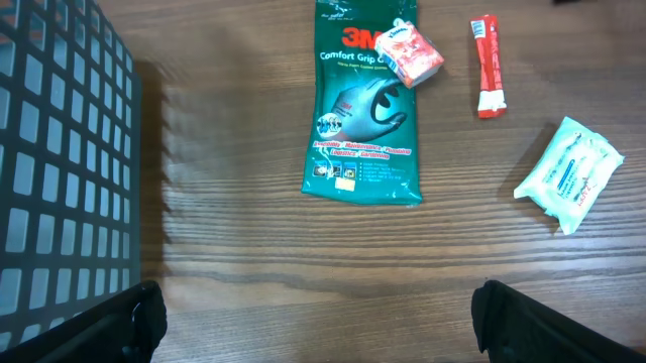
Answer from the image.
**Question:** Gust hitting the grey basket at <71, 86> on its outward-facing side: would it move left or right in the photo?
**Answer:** right

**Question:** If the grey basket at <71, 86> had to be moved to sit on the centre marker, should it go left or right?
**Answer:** right

